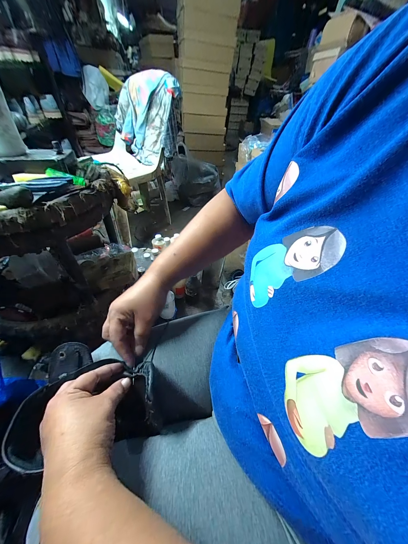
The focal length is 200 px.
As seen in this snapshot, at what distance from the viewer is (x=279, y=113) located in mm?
2072

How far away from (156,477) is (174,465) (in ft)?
0.065

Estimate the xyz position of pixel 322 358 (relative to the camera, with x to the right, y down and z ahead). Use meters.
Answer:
(0.074, 0.054, 0.124)

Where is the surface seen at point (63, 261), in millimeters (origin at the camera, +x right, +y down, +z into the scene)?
(-297, -21, 419)

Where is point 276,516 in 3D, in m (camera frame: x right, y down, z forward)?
(0.068, 0.227, 0.184)

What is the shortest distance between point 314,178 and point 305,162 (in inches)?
0.79

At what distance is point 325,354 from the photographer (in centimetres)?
12.4

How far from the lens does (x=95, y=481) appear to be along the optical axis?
151mm

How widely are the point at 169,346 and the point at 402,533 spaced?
257 millimetres

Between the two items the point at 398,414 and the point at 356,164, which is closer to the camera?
the point at 398,414

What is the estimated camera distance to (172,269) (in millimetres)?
297

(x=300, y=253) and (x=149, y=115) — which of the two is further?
(x=149, y=115)

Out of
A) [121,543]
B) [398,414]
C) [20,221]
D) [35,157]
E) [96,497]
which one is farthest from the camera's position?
[35,157]

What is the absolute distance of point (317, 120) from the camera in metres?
0.170

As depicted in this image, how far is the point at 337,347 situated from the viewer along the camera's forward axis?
12.1cm

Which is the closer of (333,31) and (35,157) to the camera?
(35,157)

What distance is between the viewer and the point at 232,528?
0.177 metres

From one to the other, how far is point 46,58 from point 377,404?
6.260ft

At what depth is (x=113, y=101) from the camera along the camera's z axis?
4.578 ft

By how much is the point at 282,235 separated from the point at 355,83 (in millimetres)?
118

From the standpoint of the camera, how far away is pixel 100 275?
0.562 meters

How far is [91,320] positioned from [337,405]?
22.70 inches

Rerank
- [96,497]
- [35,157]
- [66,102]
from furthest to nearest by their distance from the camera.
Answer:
1. [66,102]
2. [35,157]
3. [96,497]
